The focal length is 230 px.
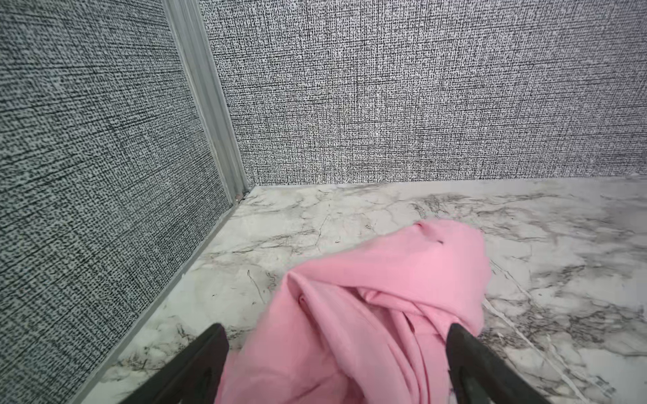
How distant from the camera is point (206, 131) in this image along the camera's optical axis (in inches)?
18.18

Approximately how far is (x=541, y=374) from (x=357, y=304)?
0.536 feet

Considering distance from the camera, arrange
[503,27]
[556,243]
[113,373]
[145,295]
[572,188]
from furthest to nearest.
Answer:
[572,188], [503,27], [145,295], [556,243], [113,373]

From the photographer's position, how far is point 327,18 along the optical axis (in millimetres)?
388

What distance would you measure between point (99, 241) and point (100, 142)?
0.111m

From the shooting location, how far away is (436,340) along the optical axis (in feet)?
0.541

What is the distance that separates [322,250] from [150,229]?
259 mm

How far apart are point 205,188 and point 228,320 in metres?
0.299

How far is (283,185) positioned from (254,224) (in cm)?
13.7

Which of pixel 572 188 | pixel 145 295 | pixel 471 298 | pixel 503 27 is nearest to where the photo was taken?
pixel 471 298

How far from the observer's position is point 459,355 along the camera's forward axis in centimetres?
8.3

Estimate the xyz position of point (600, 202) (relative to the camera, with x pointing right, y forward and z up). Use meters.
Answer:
(0.433, 0.365, 0.008)

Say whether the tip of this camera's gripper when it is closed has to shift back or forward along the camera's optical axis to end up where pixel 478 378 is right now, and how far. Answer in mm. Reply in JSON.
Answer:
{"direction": "back", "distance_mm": 21}

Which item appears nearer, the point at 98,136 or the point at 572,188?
the point at 98,136

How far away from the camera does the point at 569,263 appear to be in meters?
0.272

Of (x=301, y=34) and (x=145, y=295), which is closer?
(x=145, y=295)

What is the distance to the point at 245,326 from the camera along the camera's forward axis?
0.236 m

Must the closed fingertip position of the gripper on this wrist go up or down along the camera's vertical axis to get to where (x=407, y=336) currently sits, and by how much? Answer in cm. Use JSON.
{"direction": "down", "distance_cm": 3.6}

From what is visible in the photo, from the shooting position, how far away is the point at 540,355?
0.636 ft

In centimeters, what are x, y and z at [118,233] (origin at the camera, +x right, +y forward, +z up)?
(-27.7, 29.1, -3.1)

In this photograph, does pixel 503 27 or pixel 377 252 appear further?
pixel 503 27

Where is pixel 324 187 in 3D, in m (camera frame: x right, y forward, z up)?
(-0.017, 0.477, 0.039)

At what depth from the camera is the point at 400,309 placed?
0.548 feet

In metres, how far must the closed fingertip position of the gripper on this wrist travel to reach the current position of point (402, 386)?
0.077

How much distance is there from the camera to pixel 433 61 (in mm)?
408

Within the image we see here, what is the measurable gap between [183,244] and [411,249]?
0.391m

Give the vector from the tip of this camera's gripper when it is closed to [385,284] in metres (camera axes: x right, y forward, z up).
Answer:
(0.040, 0.076, -0.003)
